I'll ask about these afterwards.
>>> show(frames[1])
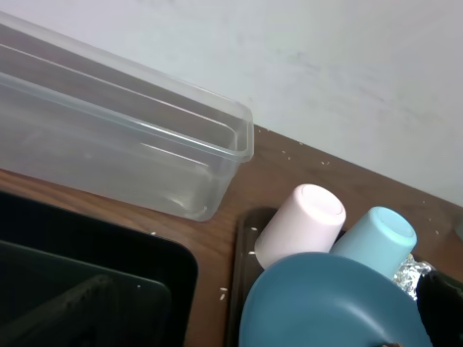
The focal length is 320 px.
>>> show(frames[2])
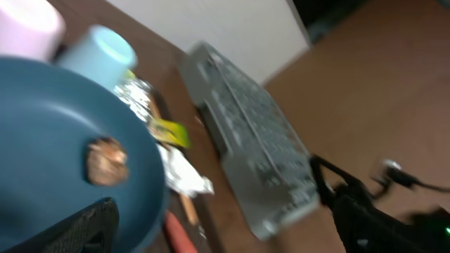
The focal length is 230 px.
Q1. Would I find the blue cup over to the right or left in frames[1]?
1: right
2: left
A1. 1

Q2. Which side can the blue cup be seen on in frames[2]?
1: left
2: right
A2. 1

